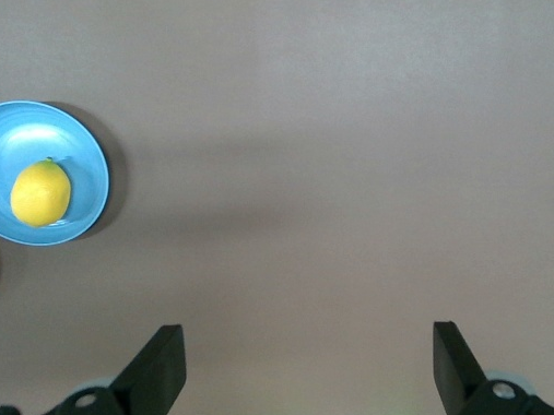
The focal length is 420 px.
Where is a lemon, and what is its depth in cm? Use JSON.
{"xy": [40, 192], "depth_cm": 53.0}
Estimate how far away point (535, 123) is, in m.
0.613
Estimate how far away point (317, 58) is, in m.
0.578
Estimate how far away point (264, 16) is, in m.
0.564
